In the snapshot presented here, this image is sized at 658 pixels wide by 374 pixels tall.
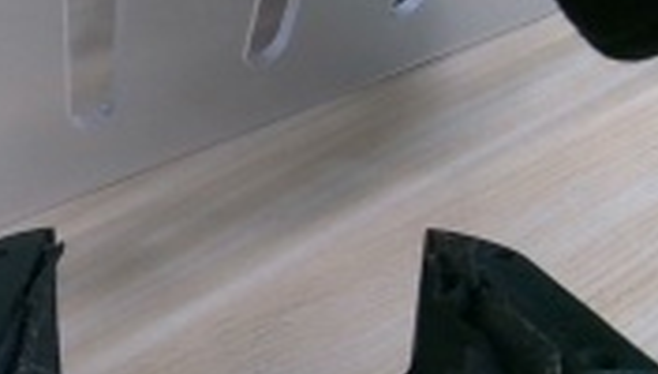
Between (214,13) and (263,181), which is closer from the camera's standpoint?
(214,13)

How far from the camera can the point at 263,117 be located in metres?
0.191

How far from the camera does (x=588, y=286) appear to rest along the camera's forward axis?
0.200 metres

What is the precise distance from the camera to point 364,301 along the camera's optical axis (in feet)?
0.582

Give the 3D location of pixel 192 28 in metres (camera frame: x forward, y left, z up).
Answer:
(0.147, 0.025, 0.029)

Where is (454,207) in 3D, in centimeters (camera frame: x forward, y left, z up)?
(20.1, -2.8, -0.5)

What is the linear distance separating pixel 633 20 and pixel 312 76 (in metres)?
0.065

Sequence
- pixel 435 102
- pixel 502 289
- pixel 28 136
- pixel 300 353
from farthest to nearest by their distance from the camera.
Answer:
pixel 435 102, pixel 300 353, pixel 28 136, pixel 502 289

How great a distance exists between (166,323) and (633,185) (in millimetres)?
129

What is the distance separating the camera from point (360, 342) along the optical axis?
0.171 m

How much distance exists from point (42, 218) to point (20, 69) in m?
0.047

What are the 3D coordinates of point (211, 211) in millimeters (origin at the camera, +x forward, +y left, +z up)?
(179, 26, -5)

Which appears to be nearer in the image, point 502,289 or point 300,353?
point 502,289

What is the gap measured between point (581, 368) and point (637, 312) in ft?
0.426

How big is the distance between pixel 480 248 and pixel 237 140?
0.313ft

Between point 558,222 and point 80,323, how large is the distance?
118mm

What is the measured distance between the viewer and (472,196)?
0.205 metres

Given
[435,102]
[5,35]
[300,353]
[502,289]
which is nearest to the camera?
[502,289]

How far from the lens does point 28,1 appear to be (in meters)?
0.115

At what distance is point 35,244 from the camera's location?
9.5 cm

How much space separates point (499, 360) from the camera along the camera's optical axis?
0.093 m

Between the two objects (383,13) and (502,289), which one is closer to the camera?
(502,289)

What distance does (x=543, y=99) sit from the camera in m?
0.234
